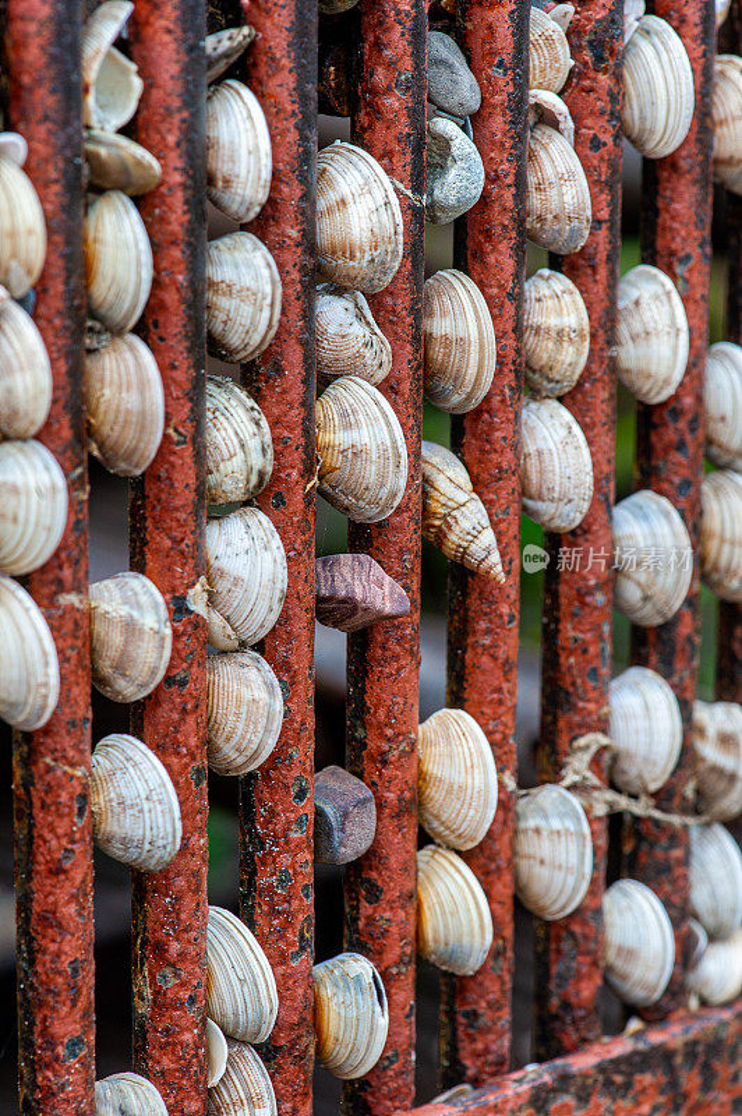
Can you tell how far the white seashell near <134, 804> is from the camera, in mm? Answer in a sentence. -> Looking through the camera, the white seashell near <134, 804> is about 409 millimeters away.
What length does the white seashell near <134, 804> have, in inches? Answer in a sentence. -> At its longest, the white seashell near <134, 804> measures roughly 1.4 inches.
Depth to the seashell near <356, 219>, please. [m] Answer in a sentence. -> The seashell near <356, 219> is at a depth of 0.430 meters.
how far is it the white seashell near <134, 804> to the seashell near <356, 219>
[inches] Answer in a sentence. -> The distance from the white seashell near <134, 804> to the seashell near <356, 219> is 6.2 inches.
